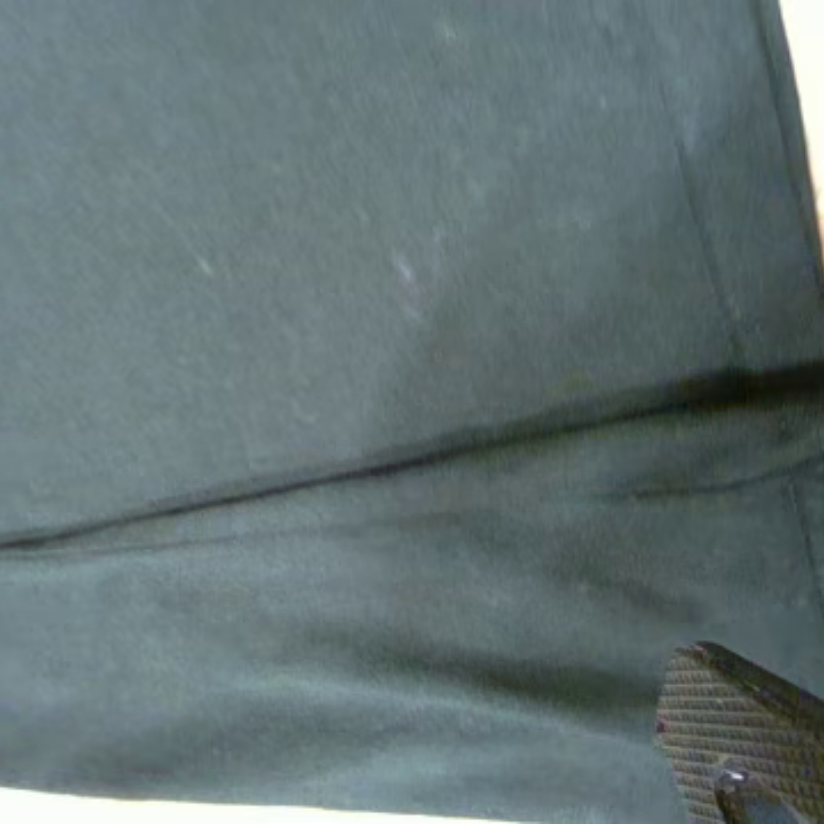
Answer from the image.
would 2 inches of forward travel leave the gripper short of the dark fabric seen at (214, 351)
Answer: yes
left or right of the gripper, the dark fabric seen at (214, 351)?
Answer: left
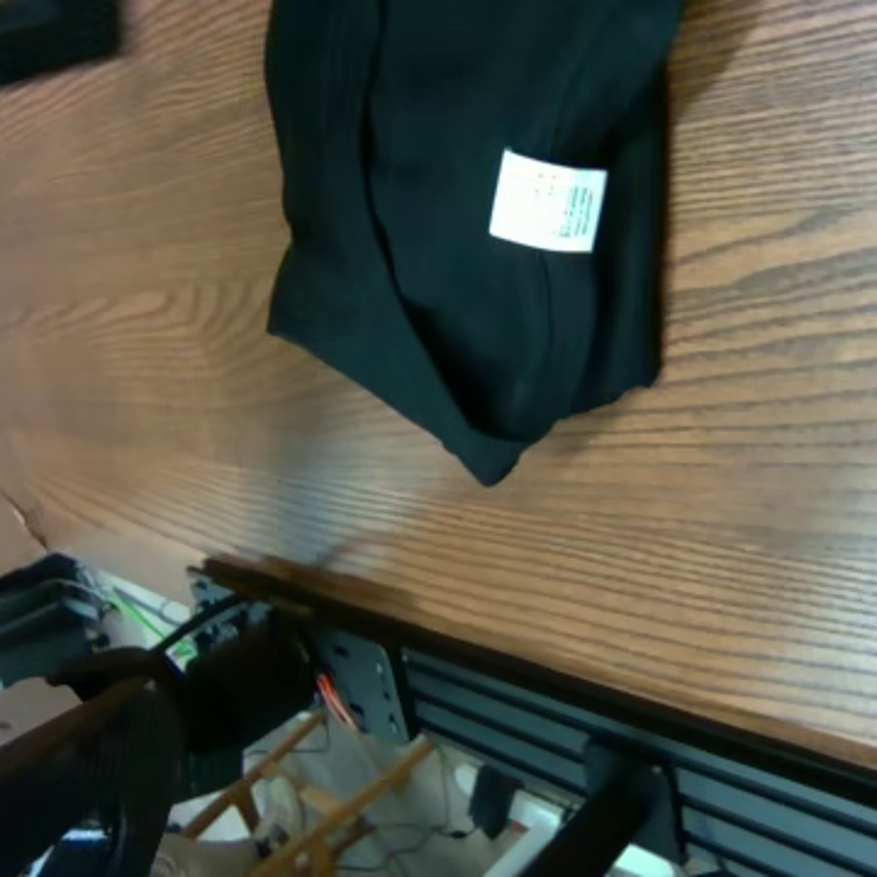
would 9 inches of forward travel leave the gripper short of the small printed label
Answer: no
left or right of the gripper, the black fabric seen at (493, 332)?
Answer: left
